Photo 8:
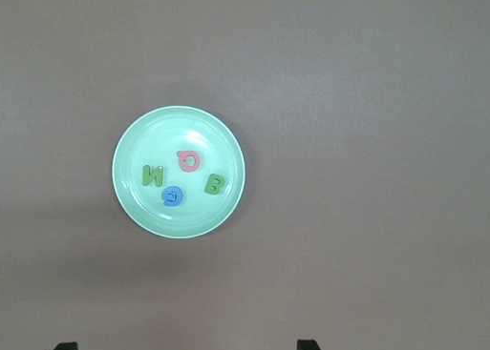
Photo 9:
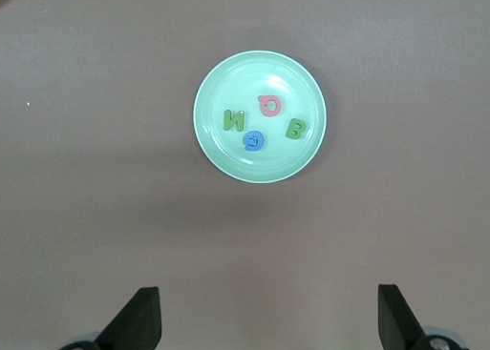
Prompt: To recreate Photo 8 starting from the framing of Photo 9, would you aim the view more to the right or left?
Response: right

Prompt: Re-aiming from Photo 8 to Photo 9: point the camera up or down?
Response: down

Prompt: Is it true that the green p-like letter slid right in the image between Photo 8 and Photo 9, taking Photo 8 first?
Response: yes

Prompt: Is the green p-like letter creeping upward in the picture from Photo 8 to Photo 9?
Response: yes

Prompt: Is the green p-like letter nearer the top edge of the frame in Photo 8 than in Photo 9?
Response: no

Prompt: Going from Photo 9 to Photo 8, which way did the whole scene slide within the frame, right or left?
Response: left

